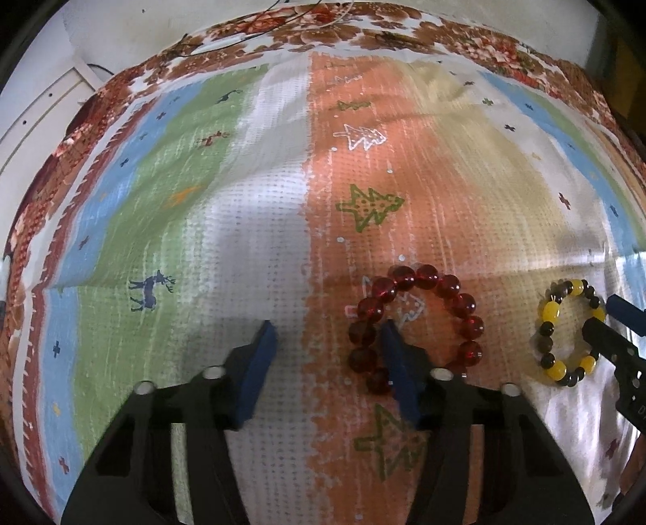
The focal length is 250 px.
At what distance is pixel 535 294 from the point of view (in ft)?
0.37

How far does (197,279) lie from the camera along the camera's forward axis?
0.13 meters

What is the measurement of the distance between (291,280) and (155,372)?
95 millimetres

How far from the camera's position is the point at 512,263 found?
124 millimetres

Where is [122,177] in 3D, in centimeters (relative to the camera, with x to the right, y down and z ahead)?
(-22.8, -9.8, 19.2)

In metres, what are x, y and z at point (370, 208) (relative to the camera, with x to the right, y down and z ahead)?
(0.026, -0.035, 0.148)

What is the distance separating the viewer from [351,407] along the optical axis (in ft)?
0.32

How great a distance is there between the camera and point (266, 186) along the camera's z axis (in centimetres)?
15.8

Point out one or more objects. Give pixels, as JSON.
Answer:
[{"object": "red bracelet", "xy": [416, 323]}]

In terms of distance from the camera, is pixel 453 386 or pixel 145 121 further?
pixel 145 121

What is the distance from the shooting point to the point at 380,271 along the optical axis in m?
0.13

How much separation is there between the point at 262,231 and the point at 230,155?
93mm

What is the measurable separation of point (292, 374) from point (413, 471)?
0.251ft

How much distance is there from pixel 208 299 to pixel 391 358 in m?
0.10

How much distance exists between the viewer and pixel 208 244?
14.0 cm

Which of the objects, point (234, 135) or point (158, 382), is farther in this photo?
point (234, 135)

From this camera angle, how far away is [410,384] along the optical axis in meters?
0.07

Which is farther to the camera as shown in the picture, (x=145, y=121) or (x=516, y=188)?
(x=145, y=121)
